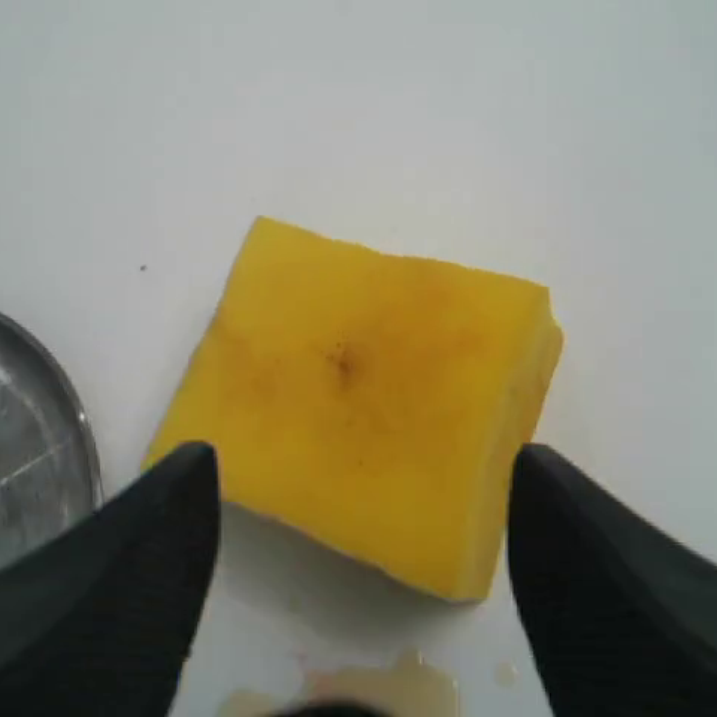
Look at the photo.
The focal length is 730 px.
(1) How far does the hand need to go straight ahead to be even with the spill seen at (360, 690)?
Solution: Estimated 10.8 centimeters.
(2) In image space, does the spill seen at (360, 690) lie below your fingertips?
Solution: Yes.
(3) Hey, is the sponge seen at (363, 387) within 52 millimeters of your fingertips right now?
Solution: No.
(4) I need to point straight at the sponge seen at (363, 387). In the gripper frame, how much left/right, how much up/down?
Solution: The gripper should go 0.3 centimeters to the right and 3.0 centimeters down.
